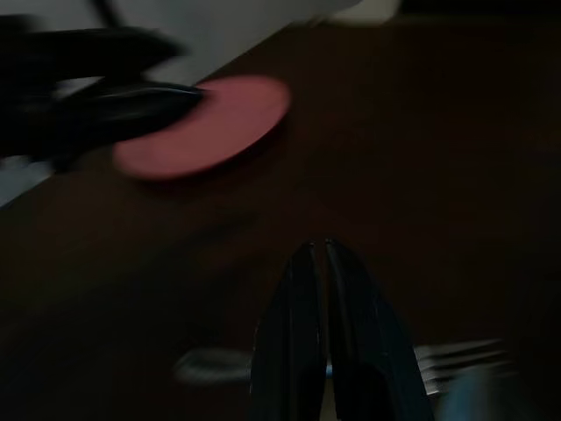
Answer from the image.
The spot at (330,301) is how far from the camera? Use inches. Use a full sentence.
Looking through the camera, the spot at (330,301) is about 3 in away.
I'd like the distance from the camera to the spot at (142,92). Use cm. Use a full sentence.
From the lens, the spot at (142,92) is about 18 cm away.
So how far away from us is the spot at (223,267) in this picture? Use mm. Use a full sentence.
The camera sees the spot at (223,267) at a depth of 274 mm.
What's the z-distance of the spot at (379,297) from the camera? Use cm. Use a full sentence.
From the lens, the spot at (379,297) is about 8 cm away.
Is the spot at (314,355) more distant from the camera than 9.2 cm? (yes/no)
no
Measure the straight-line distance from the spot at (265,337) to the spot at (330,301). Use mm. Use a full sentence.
A straight line from the spot at (265,337) to the spot at (330,301) would be 17 mm long.
